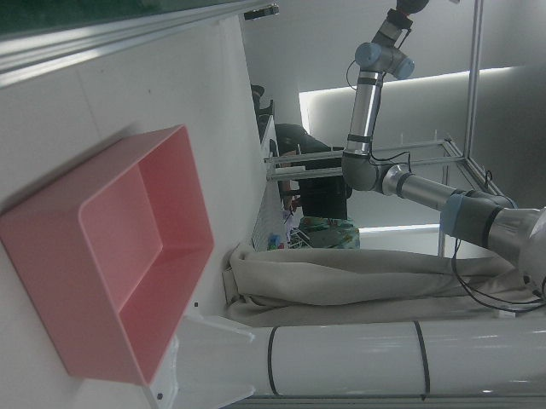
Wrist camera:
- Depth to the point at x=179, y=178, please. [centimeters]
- 68.3 cm
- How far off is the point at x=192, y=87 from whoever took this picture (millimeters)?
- 982 mm
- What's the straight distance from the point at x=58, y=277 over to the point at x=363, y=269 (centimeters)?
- 87.8 cm
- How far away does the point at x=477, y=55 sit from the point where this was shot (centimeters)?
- 147.5 cm
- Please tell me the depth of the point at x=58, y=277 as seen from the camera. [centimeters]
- 40.0 cm
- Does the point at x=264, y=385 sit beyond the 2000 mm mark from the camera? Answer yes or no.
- no
